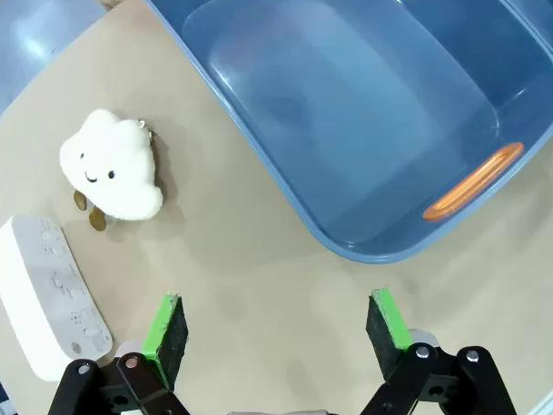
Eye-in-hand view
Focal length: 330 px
* **viewer distance to the cloud plush at pixel (115,167):** 22 cm
* **camera depth of the surface at (370,82):** 24 cm
* **more remote of the surface at (165,350) and the surface at (508,260):** the surface at (508,260)
* **point-to-point distance the surface at (435,140)–the cloud plush at pixel (115,167):** 24 cm
* **the surface at (370,82)–the surface at (441,313) distance:** 19 cm
* **true distance the surface at (261,296) to the surface at (165,350):** 14 cm
* **the surface at (441,313) observed depth:** 22 cm
